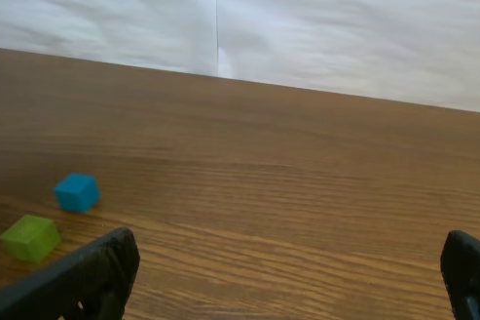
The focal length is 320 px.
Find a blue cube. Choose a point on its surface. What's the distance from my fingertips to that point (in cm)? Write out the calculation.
Where the fingertips would meet: pixel (288, 246), depth ≈ 9.9 cm
Blue cube: pixel (76, 189), depth ≈ 31.5 cm
Forward = object depth − fingertip depth = 31.5 − 9.9 = 21.6 cm
Right of the fingertips ≈ -21.0 cm
Down from the fingertips ≈ 1.1 cm
Distance = √(forward² + right² + down²) = √(21.6² + (-21.0)² + 1.1²) = 30.1 cm
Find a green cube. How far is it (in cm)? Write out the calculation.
Pixel: (30, 238)
Edges: (17, 222), (46, 255)
Size in pixels = √((46 − 17)² + (255 − 222)²) = 44 px
Physical size ≈ 3.7 cm
Distance = focal length × physical size / size in pixels = 320 × 3.7 / 44 = 26.9 cm
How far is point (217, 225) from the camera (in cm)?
32.3
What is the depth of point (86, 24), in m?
0.63
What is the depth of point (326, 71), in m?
0.61
